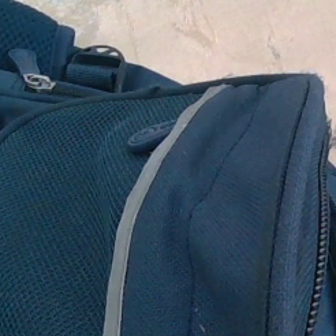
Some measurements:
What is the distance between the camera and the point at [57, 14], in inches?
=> Approx. 16.4in.
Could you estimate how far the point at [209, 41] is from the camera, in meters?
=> Approx. 0.439m.
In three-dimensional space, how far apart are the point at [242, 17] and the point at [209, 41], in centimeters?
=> Approx. 4.9cm.
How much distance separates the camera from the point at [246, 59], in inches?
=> Approx. 17.3in.
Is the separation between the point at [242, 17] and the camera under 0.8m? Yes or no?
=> Yes.
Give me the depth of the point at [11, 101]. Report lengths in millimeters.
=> Approx. 285mm.
